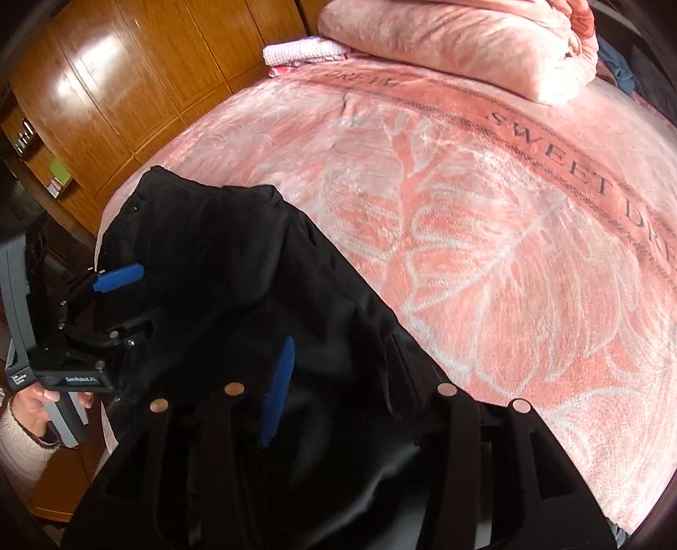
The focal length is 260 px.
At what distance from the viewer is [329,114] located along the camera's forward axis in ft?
1.089

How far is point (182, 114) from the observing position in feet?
3.974

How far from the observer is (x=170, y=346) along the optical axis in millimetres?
161

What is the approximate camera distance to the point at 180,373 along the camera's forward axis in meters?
0.153

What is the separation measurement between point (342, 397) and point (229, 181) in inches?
11.45

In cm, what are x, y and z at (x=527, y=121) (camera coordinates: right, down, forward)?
(25.6, -21.4, 23.7)

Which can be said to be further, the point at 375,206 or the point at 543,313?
the point at 375,206

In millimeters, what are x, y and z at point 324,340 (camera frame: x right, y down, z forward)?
(-9, 35, 143)

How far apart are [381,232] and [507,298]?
0.346ft

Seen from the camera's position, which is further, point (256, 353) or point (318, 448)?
point (256, 353)

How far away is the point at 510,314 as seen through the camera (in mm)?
145

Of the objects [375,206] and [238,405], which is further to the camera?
[375,206]

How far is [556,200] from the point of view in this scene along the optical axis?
172 mm

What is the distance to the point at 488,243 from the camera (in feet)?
0.562

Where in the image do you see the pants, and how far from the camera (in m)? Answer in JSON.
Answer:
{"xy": [220, 254], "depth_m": 0.176}

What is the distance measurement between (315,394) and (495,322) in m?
0.121

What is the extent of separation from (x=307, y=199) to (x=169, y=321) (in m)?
0.164

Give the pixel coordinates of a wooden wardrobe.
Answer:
(127, 76)

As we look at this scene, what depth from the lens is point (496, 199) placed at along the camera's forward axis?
0.188 meters
